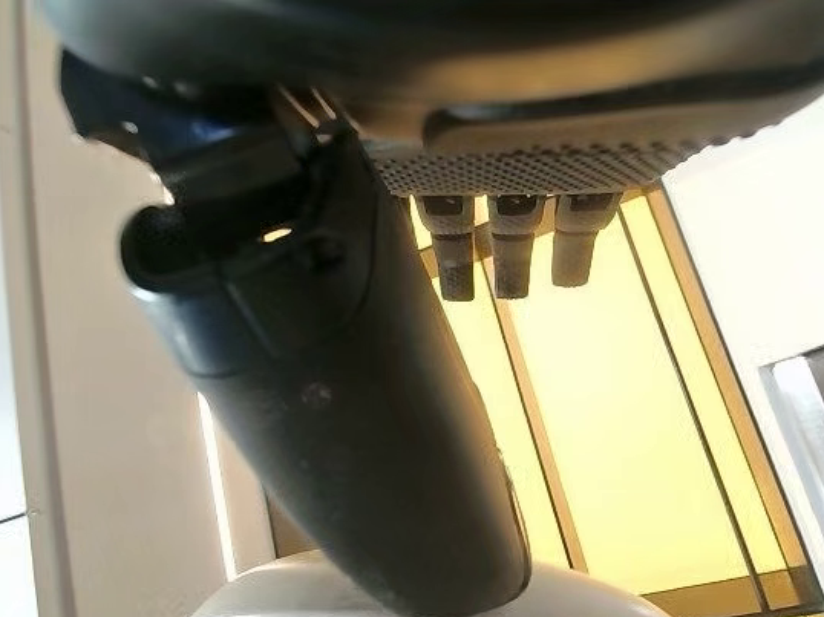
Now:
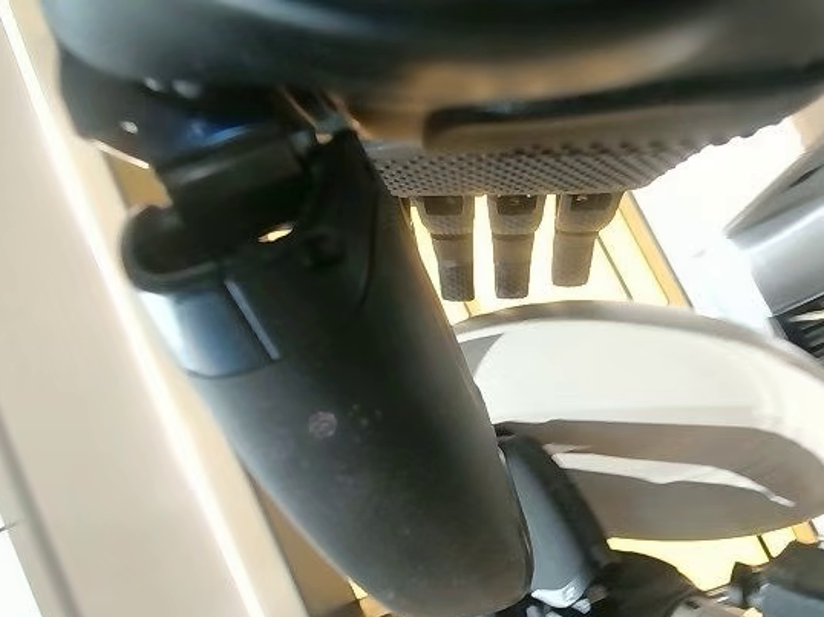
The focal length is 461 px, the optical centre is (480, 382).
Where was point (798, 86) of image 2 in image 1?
on the gripper
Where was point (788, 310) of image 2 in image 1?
out of view
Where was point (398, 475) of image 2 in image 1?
on the gripper
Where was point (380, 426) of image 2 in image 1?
on the gripper
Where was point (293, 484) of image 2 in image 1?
on the gripper
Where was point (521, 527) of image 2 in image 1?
on the gripper
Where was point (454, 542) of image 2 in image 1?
on the gripper
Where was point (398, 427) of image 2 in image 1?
on the gripper
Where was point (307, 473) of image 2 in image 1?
on the gripper
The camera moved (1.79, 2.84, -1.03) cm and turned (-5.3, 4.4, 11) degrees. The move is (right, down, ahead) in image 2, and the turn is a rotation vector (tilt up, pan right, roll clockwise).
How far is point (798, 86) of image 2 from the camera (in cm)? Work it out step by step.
In image 1: it moves with the camera, so can't triangulate
Estimated depth ≈ 5.1 cm
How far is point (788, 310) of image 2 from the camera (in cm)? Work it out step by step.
In image 1: out of view, so can't triangulate
Estimated depth ≈ 50.5 cm
